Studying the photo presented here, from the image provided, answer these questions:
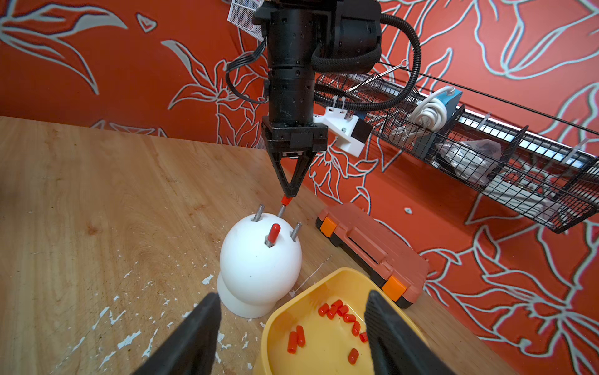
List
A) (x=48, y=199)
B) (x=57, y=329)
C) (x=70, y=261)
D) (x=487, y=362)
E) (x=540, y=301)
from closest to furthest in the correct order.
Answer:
(x=57, y=329) → (x=70, y=261) → (x=48, y=199) → (x=487, y=362) → (x=540, y=301)

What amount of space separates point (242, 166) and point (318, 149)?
46.9cm

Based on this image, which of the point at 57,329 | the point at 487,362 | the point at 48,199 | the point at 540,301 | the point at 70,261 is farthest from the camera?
the point at 540,301

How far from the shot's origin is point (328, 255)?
50.2 cm

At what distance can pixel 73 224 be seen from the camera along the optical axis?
296 millimetres

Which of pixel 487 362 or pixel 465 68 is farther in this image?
pixel 465 68

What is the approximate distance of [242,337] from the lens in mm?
269

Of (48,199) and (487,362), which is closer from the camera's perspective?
(48,199)

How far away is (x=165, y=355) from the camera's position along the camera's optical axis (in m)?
0.062

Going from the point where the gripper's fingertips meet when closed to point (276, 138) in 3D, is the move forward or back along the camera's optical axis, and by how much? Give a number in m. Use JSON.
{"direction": "forward", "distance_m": 0.166}

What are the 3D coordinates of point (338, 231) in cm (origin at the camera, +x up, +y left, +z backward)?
(-11.6, -11.7, -53.3)

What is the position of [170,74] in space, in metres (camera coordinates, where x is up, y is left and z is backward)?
(0.291, 0.354, -0.606)

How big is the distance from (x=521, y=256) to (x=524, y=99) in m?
0.332

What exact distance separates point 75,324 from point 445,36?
2.767 ft

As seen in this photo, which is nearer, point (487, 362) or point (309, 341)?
point (309, 341)

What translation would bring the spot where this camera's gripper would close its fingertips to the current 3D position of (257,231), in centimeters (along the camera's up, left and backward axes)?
(-0.9, 4.7, -17.8)

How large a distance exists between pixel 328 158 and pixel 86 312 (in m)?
0.709

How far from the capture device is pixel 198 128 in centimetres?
74.3

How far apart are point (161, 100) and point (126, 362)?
617mm

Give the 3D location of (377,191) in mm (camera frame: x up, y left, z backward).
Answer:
(-27, -279, -694)

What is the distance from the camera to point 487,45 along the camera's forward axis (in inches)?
19.18

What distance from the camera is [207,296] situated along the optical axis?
89 millimetres

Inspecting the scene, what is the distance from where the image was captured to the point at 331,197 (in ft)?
2.623

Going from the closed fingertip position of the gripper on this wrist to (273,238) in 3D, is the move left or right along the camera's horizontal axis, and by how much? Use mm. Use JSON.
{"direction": "left", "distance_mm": 25}

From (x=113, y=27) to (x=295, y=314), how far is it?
68.6cm

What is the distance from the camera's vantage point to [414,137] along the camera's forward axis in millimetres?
468

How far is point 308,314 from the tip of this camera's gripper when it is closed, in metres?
0.275
